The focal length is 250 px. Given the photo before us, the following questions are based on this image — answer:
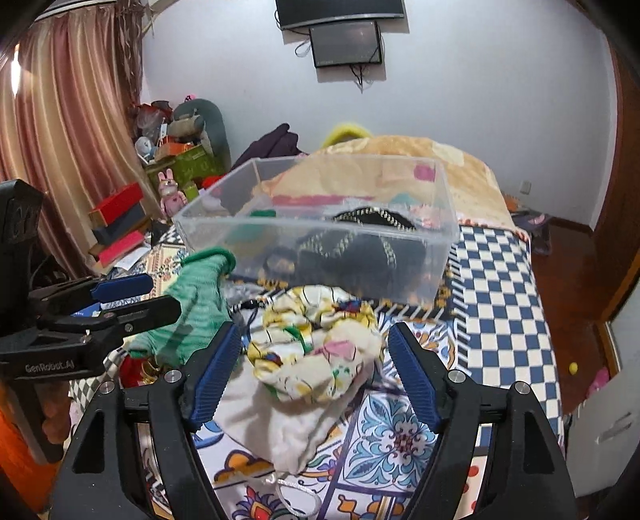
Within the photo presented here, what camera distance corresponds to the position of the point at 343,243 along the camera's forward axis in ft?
0.562

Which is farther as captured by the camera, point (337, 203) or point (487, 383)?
point (337, 203)

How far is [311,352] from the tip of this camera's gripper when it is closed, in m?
0.014

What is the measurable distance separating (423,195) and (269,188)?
0.710ft

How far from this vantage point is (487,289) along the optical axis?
186 millimetres

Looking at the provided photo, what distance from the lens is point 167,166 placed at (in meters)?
1.357

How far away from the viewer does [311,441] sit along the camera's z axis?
4.67 inches

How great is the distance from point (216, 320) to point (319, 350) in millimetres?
74

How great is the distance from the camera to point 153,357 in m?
0.138

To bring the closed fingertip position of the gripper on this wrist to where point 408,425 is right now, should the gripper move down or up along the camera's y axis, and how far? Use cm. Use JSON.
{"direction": "down", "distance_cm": 6.3}

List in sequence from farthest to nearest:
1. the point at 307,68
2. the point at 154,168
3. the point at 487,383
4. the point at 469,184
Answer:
the point at 154,168 → the point at 307,68 → the point at 469,184 → the point at 487,383

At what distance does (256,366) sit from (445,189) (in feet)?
0.646

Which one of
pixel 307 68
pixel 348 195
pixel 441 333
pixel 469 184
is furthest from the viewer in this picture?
pixel 307 68

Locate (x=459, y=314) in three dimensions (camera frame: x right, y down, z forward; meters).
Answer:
(0.120, 0.040, 0.175)

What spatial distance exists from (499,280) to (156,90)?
8.121 feet

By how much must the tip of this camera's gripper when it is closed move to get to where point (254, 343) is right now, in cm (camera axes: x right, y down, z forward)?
(-3.6, 1.0, 0.9)

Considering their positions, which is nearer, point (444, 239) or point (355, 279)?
point (444, 239)

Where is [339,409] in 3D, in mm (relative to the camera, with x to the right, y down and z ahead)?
(16, 87, 131)

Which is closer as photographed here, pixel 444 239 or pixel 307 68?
pixel 444 239

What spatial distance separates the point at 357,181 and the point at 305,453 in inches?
11.23

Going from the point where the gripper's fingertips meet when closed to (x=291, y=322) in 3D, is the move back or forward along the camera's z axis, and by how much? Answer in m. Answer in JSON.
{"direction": "forward", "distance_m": 0.026}

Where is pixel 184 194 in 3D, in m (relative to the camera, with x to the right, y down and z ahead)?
(-0.617, -0.342, 1.042)

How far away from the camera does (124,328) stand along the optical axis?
0.338ft

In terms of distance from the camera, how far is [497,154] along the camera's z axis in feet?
3.746

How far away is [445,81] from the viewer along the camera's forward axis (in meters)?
0.981

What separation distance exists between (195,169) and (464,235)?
5.469 ft

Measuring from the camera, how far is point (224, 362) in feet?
0.297
